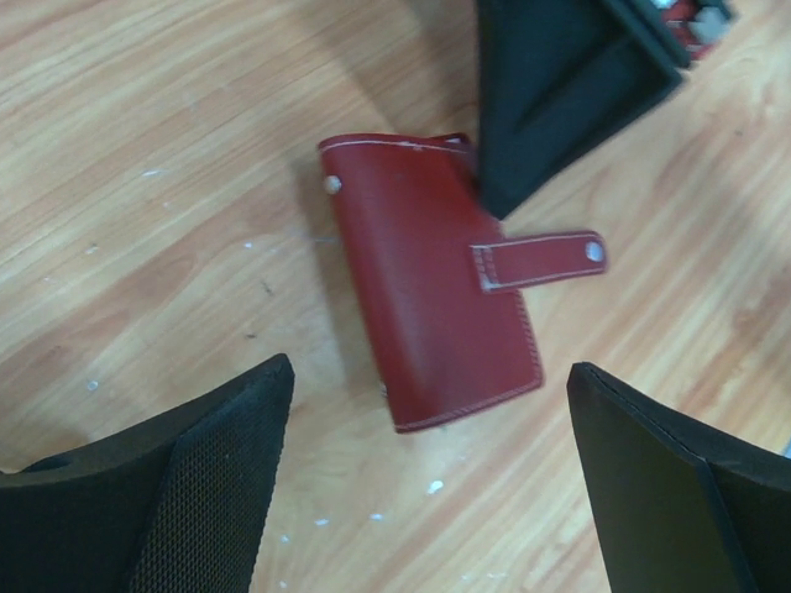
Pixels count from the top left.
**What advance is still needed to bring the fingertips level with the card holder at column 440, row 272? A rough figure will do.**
About 2 inches

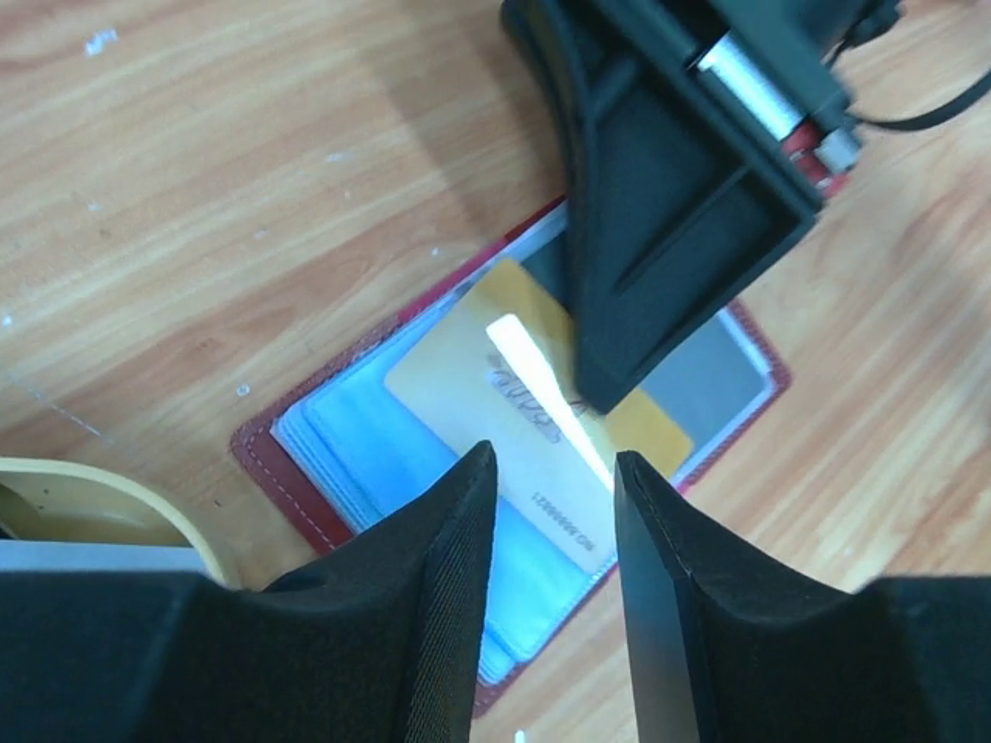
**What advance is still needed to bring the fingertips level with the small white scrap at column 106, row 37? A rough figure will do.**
About 4 inches

